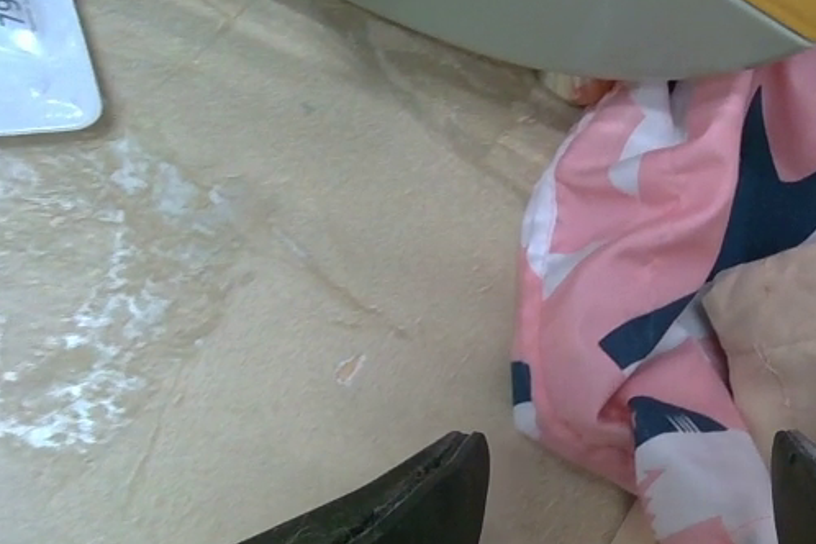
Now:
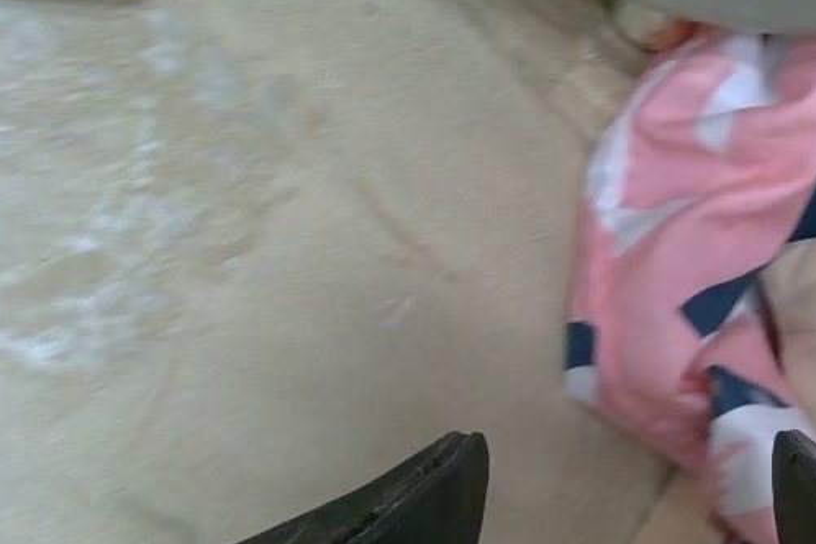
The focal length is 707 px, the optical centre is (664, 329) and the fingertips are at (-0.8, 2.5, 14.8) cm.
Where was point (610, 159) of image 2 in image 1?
[539, 210]
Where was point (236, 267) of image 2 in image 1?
[203, 346]
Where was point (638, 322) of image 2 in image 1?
[563, 358]
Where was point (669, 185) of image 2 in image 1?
[591, 228]
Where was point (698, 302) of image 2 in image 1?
[618, 335]
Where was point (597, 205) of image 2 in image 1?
[528, 253]
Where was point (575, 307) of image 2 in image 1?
[514, 348]
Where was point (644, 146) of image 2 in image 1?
[569, 194]
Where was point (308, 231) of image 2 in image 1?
[267, 308]
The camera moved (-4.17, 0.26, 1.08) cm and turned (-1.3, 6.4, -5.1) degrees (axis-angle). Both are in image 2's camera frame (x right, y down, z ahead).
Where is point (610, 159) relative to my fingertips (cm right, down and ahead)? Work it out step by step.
In image 1: (539, 210)
Lens distortion: small
Without the rotation = (539, 210) rotated by (1.3, -6.4, 5.1) degrees = (467, 176)
Parallax in x = 467 - 610 = -143 px
Pixels from centre = 467 - 664 = -197 px
Depth = (focal length · move right - pixels from centre · move ahead) / parallax = (707 · (-4.17) - (-197) · 1.08) / (-143) = (-2948.19 - (-212.76)) / (-143) = -2735.43 / (-143) = 19.1 cm
Right of the camera = (x - centre x) · depth / focal length = (610 - 664) · 19.1 / 707 = -1.5 cm
Down from the camera = (y - centre y) · depth / focal length = (159 - 329) · 19.1 / 707 = -4.6 cm
From the fingertips = (right, down, depth) - fingertips = (-1.5, -4.6, 19.1) - (-0.8, 2.5, 14.8) = (-0.7, -7.1, 4.3) cm
Is that point where the fingertips would close? no
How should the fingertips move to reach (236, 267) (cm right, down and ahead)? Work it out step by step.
In image 1: (203, 346)
Lens distortion: small
Without the rotation = (203, 346) rotated by (1.3, -6.4, 5.1) degrees = (82, 282)
Parallax in x = 82 - 236 = -154 px
Pixels from centre = 82 - 664 = -582 px
Depth = (focal length · move right - pixels from centre · move ahead) / parallax = (707 · (-4.17) - (-582) · 1.08) / (-154) = (-2948.19 - (-628.56)) / (-154) = -2319.63 / (-154) = 15.1 cm
Right of the camera ≈ -9.3 cm
Down from the camera ≈ -1.3 cm
From the fingertips = (right, down, depth) - fingertips = (-9.3, -1.3, 15.1) - (-0.8, 2.5, 14.8) = (-8.5, -3.8, 0.3) cm
Is that point where the fingertips would close? no
